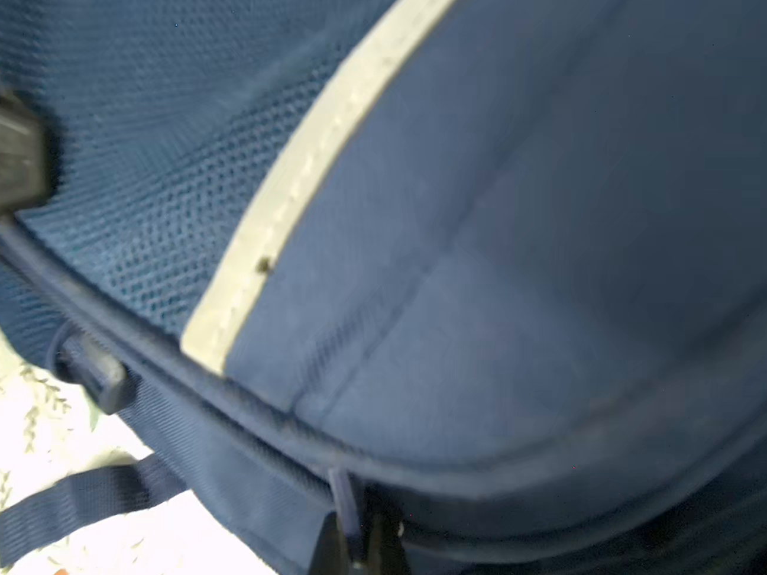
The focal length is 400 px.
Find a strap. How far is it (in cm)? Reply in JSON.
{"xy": [92, 496], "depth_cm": 19.6}
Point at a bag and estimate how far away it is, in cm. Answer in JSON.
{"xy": [482, 251], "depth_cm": 6.1}
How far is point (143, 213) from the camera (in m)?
0.075
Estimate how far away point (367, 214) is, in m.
0.064
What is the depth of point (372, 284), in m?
0.065
